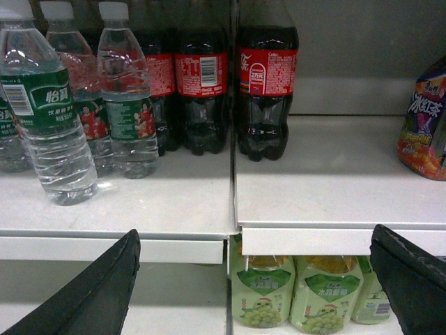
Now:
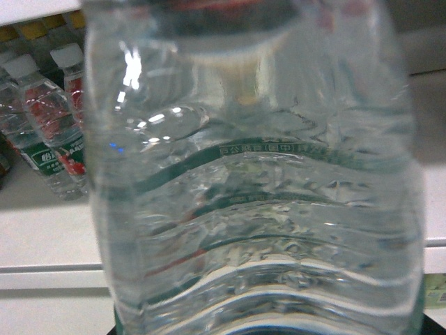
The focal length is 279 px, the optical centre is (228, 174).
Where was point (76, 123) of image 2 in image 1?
hidden
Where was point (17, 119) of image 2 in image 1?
out of view
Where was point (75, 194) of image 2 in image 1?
[20, 166]
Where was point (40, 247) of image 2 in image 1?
out of view
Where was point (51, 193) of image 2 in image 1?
out of view
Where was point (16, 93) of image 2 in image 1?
out of view
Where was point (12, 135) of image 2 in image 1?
out of view
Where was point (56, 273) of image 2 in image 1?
out of view
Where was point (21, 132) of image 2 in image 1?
out of view
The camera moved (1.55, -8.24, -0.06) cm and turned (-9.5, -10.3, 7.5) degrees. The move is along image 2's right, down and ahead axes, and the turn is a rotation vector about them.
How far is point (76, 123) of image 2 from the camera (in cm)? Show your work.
Match in image 1: hidden, so can't triangulate
Depth ≈ 37.0 cm
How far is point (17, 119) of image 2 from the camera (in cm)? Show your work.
Match in image 1: out of view, so can't triangulate
Depth ≈ 37.4 cm
